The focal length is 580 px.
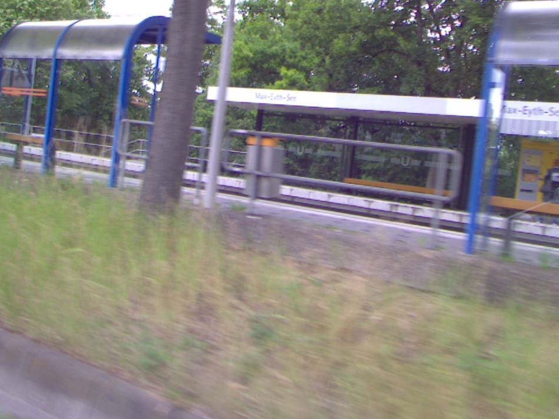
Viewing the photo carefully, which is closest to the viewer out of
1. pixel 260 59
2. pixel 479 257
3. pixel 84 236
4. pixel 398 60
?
pixel 84 236

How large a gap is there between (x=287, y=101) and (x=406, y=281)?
12.4 m

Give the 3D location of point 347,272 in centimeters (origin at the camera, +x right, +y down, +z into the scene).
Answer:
(64, 56, 547)

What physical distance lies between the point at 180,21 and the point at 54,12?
102 ft

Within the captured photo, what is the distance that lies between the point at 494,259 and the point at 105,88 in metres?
36.0

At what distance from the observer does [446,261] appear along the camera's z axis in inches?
203

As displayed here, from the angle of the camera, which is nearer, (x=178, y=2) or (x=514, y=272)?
(x=514, y=272)

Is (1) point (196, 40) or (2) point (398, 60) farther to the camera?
(2) point (398, 60)

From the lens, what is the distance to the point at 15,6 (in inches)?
1310

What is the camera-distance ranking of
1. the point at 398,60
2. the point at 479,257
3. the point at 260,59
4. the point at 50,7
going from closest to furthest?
the point at 479,257 → the point at 398,60 → the point at 260,59 → the point at 50,7

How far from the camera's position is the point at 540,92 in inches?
926

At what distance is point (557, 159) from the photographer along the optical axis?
14483 mm

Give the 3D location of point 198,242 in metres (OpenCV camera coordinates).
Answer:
(-0.60, 0.23, 4.37)

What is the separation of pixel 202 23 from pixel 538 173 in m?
11.8

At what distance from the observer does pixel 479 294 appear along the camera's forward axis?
5004mm

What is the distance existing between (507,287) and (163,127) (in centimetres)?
332

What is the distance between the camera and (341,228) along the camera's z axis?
244 inches

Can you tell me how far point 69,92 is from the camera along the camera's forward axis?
3373 cm

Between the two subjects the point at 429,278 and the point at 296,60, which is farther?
the point at 296,60

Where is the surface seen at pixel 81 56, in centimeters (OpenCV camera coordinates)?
(-284, -212, 825)

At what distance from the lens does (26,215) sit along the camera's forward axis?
4397 millimetres

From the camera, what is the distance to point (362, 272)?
18.0ft

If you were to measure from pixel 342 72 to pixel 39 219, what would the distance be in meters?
18.6
